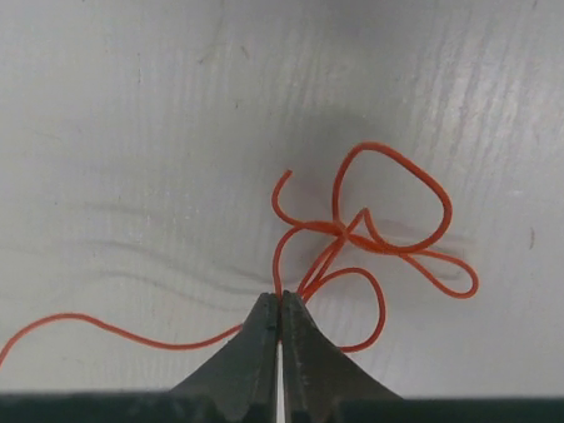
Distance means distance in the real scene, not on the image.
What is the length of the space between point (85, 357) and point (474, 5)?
19.0 centimetres

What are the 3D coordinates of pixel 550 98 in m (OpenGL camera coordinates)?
(0.078, 0.033, -0.143)

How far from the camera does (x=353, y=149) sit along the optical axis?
0.514 ft

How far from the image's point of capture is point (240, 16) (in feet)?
0.50

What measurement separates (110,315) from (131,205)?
4.8 centimetres

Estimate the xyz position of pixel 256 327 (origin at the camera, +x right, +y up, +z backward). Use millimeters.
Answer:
(-6, -27, -110)

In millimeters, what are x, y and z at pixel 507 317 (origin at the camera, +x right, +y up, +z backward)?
(77, -36, -164)

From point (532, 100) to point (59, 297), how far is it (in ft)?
0.60

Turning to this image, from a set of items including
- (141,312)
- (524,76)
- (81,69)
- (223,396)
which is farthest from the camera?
(141,312)

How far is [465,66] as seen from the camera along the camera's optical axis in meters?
0.14

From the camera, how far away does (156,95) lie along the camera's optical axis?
0.16 metres

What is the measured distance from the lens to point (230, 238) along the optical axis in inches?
6.80

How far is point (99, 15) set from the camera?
15.8 centimetres

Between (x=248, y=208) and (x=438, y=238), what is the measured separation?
6.4 centimetres

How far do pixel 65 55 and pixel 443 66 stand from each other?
0.395 feet

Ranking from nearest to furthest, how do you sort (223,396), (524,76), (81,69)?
(223,396)
(524,76)
(81,69)

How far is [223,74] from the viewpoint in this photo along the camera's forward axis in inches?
6.18

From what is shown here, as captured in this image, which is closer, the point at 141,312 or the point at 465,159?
the point at 465,159

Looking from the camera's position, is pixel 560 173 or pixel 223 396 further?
pixel 560 173

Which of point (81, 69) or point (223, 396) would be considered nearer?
point (223, 396)

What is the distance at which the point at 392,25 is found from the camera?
14.5cm

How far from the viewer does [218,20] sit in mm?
153

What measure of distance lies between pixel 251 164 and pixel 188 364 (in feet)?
0.28
